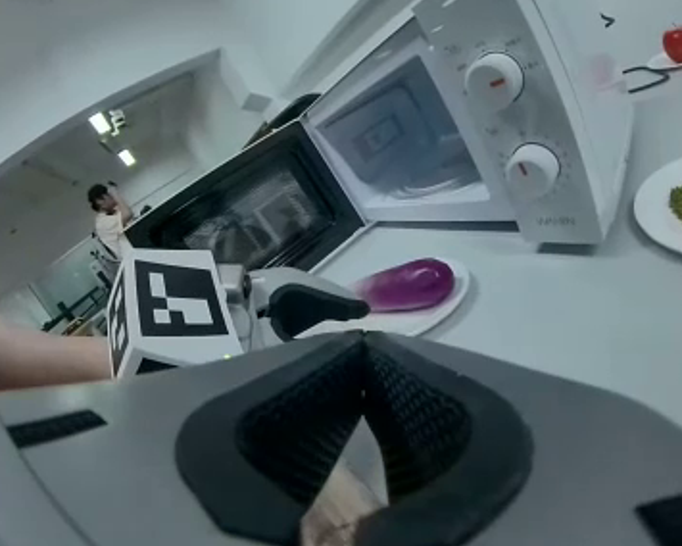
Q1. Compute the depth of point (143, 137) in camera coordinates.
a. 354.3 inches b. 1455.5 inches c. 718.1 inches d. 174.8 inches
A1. d

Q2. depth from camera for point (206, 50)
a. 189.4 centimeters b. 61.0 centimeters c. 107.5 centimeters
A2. a

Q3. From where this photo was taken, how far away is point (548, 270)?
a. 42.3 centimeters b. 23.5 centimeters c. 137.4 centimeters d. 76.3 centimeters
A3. b

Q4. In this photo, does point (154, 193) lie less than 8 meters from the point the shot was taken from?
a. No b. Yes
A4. b

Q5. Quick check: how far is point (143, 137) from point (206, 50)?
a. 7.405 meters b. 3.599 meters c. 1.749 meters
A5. b

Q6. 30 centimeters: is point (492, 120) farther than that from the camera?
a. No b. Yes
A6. a

